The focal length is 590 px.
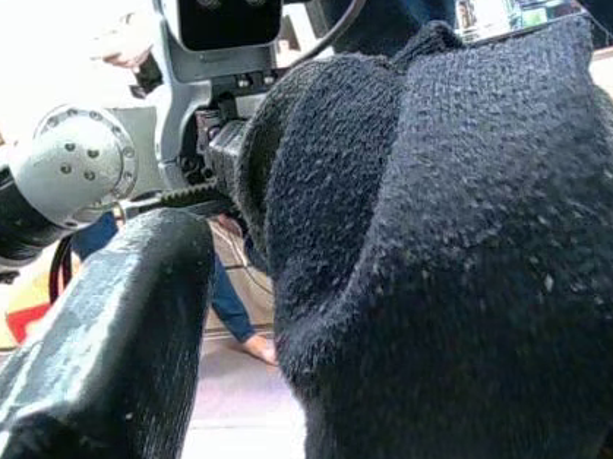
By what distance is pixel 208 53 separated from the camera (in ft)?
0.711

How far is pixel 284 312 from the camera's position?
94 millimetres

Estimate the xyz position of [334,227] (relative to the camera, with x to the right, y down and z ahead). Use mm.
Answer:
(5, 0, 93)

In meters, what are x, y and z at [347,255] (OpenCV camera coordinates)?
(0.006, 0.004, 0.090)

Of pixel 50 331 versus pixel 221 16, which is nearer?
pixel 50 331

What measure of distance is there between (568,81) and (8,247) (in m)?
0.302

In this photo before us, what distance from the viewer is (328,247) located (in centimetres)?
9.3

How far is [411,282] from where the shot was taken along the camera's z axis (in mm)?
71

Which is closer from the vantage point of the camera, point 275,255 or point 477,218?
point 477,218

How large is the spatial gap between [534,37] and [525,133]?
0.093 ft

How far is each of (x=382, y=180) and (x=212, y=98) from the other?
0.506 ft

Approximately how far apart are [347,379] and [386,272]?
0.016m

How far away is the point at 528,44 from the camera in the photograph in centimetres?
9.1

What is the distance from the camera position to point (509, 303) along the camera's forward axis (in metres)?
0.069

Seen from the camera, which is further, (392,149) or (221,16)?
(221,16)

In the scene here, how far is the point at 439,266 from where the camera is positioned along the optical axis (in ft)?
0.230

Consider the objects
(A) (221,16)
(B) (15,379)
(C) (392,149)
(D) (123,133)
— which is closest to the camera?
(B) (15,379)

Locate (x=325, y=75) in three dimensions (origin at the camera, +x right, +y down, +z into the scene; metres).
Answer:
(0.004, -0.029, 0.113)

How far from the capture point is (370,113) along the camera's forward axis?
0.331ft

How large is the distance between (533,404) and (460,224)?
0.025 metres

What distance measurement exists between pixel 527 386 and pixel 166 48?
18.6 centimetres

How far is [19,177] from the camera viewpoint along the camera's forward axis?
0.295 metres

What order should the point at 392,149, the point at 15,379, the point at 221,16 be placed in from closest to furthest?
the point at 15,379, the point at 392,149, the point at 221,16
